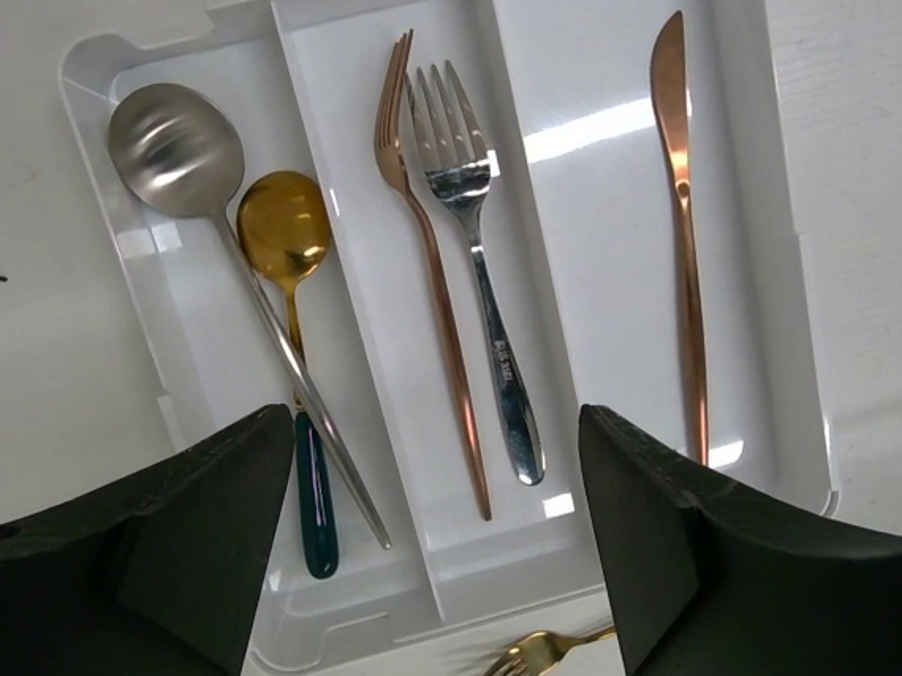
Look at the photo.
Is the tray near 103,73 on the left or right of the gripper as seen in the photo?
left

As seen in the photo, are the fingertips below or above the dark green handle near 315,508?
above

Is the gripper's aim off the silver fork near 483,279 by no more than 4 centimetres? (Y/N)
N

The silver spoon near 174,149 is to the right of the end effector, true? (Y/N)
N

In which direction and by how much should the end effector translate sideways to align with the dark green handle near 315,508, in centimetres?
left 5.7 centimetres

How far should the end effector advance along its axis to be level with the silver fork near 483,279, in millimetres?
114 millimetres

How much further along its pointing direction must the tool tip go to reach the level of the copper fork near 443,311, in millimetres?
103 millimetres

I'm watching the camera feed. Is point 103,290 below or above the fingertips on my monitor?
above

